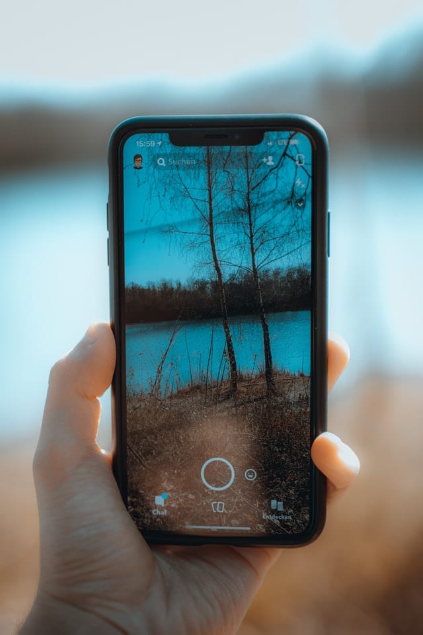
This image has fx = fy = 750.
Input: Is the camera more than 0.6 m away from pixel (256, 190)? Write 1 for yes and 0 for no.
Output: 0
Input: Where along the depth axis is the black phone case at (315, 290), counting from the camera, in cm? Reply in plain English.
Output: The camera is separated from the black phone case at (315, 290) by 26.6 cm.
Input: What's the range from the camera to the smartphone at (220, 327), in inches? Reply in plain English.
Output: The distance from the camera to the smartphone at (220, 327) is 10.5 in.
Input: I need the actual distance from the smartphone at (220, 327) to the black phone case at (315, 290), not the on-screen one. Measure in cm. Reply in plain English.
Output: The black phone case at (315, 290) lies at a distance from the smartphone at (220, 327) of about 3.6 cm.
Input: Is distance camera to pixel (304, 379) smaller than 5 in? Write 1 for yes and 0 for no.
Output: 0
